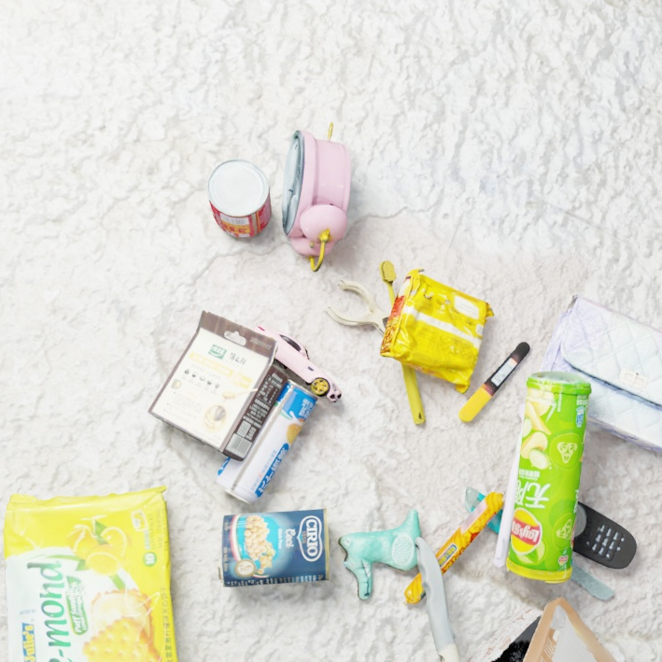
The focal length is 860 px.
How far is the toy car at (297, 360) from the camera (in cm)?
95.0
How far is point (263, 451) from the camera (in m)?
0.903
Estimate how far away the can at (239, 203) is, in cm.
95.3
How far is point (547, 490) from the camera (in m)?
0.889
